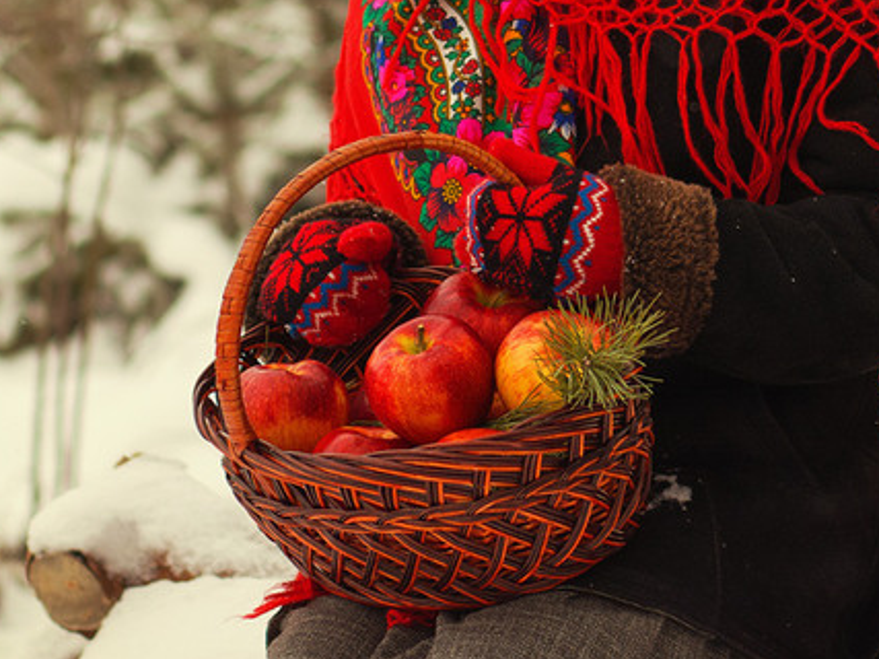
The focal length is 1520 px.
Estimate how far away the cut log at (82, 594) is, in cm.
250.0
